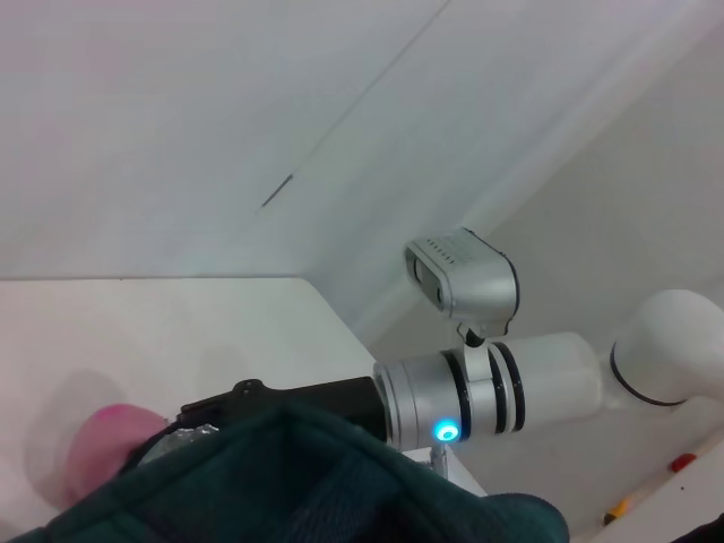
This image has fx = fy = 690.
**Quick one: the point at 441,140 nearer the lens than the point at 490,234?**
Yep.

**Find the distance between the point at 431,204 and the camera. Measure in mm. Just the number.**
1039

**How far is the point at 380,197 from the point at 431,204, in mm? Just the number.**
188

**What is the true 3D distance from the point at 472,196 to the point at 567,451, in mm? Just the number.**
709

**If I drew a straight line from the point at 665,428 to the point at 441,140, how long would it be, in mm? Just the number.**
1010

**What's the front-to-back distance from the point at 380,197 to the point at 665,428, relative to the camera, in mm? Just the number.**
645

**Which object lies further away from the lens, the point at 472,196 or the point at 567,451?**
point at 567,451

